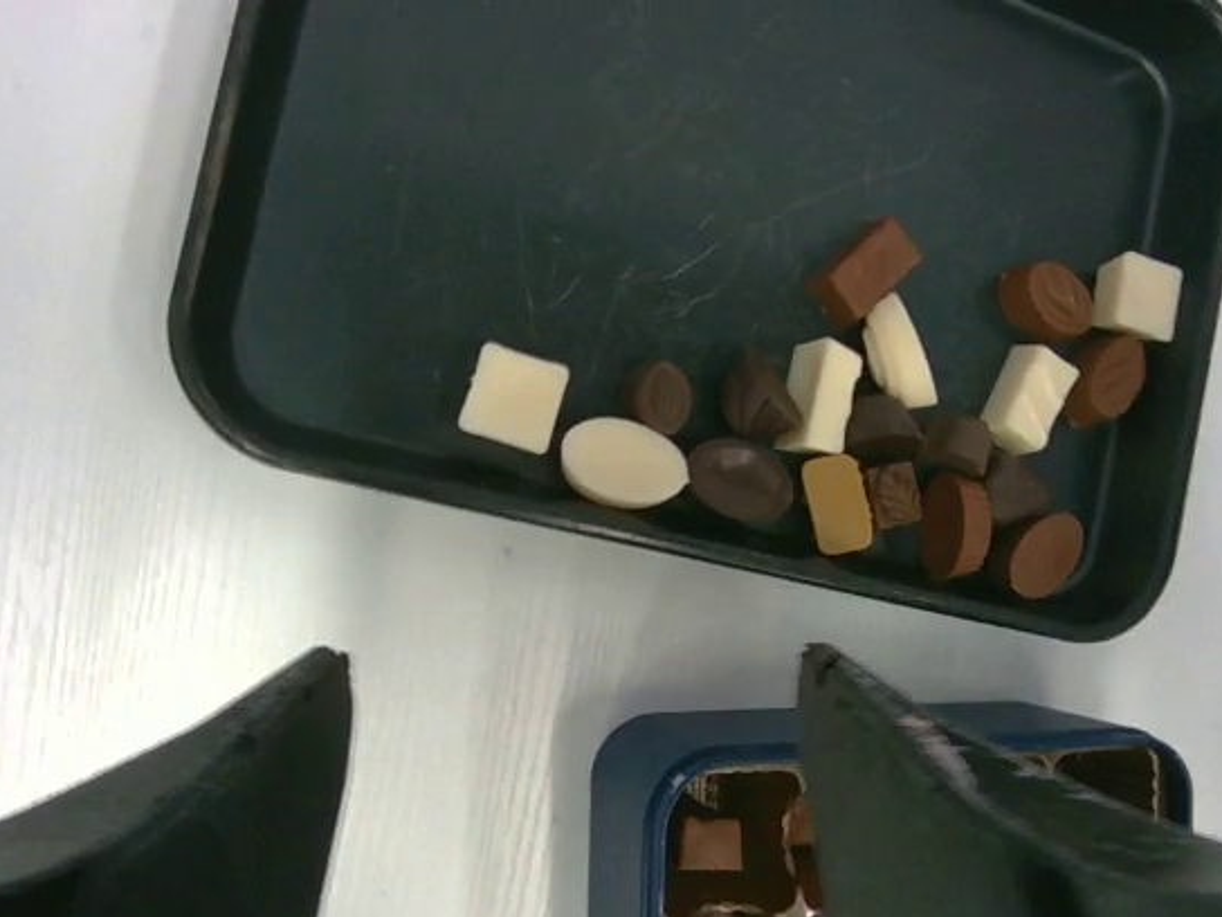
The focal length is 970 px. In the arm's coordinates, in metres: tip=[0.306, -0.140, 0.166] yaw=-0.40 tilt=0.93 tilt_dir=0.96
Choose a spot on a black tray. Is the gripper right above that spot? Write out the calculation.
Black tray: pixel (560, 178)
Going straight down, the gripper lands at: (439, 612)
Gap right in the image: about 0.037 m
Gap up in the image: about 0.137 m
Image right, in the arm's axes = (cos(yaw), sin(yaw)) = (cos(-0.40), sin(-0.40)) = (0.921, -0.389)
Image up, in the arm's axes = (-sin(yaw), cos(yaw)) = (0.389, 0.921)
Move = gap right * image right + gap up * image up = 0.037 * (0.921, -0.389) + 0.137 * (0.389, 0.921) = (0.087, 0.112) m
Target = tip + move = (0.306, -0.140) + (0.087, 0.112) = (0.393, -0.028) m
Distance to move = sqrt(0.087^2 + 0.112^2) = 0.142 m
Lined up (within 0.02 m)? 0.142 >= 0.02, so no
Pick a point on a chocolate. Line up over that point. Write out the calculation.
Chocolate: pixel (870, 268)
Going straight down, the gripper lands at: (439, 612)
Gap right in the image: about 0.139 m
Gap up in the image: about 0.112 m
Image right, in the arm's axes = (cos(yaw), sin(yaw)) = (cos(-0.40), sin(-0.40)) = (0.921, -0.389)
Image up, in the arm's axes = (-sin(yaw), cos(yaw)) = (0.389, 0.921)
Move = gap right * image right + gap up * image up = 0.139 * (0.921, -0.389) + 0.112 * (0.389, 0.921) = (0.172, 0.049) m
Target = tip + move = (0.306, -0.140) + (0.172, 0.049) = (0.478, -0.091) m
Distance to move = sqrt(0.172^2 + 0.049^2) = 0.179 m
Already lined up (within 0.02 m)? 0.179 >= 0.02, so no
